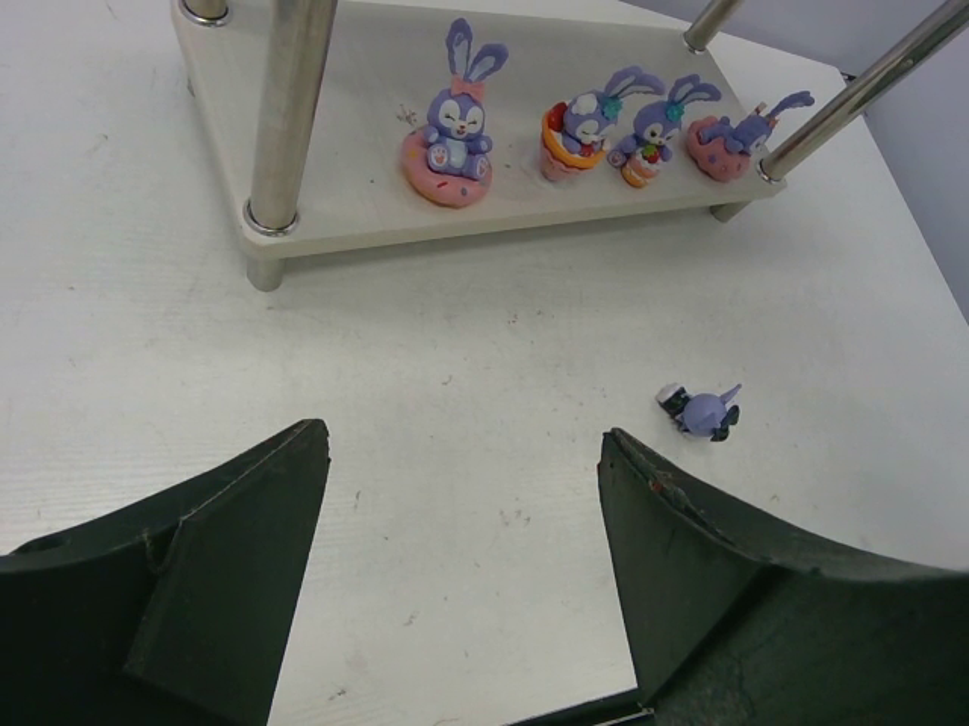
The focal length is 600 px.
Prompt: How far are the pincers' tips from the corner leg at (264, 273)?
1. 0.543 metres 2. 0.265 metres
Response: 2

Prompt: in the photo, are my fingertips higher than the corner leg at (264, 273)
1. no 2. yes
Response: 1

